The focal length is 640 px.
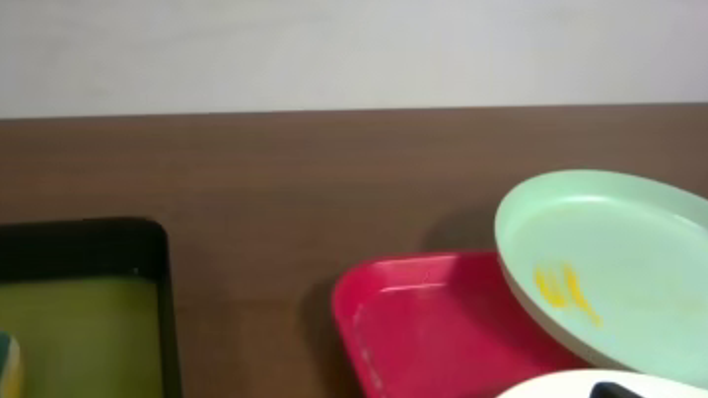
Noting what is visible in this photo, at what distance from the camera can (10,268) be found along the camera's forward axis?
0.355 m

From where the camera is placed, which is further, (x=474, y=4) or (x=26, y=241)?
(x=474, y=4)

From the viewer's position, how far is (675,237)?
46.2 cm

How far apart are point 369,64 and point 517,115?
0.542ft

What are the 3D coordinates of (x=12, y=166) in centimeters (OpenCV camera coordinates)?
(-27.8, -2.7, 49.1)

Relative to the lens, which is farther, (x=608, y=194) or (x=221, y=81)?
(x=221, y=81)

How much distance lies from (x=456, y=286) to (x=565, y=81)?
1.269 feet

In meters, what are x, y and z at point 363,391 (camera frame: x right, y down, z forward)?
(0.004, 0.093, 0.313)

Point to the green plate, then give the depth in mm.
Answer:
[667,280], 429 mm

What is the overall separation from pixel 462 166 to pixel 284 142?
157mm

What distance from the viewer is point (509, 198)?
43.9cm

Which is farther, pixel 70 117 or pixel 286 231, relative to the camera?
pixel 70 117

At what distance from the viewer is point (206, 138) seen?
1.866 ft

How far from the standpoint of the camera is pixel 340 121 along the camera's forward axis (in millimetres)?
633

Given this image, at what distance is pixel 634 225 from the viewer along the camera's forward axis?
0.465 m

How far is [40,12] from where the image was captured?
0.533m

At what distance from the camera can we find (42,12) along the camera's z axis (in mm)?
533

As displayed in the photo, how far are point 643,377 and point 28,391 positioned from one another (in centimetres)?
29.7
